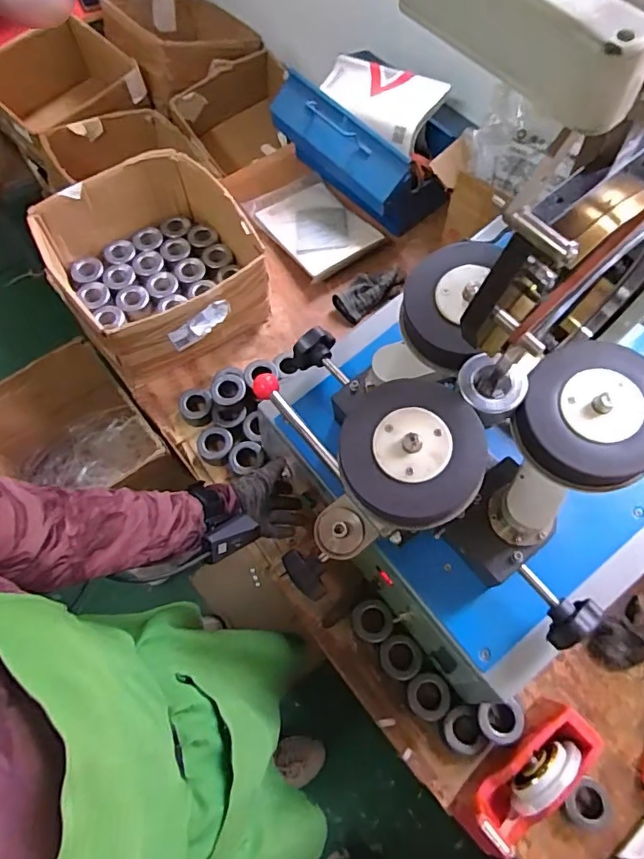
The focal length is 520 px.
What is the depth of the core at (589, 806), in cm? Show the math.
Edges: (587, 777), (587, 828)
True size: about 6.6 cm
Apparent size = 828 - 777 = 51 px
Depth = focal length * true size / apparent size = 520 * 6.6 / 51 = 67.3 cm
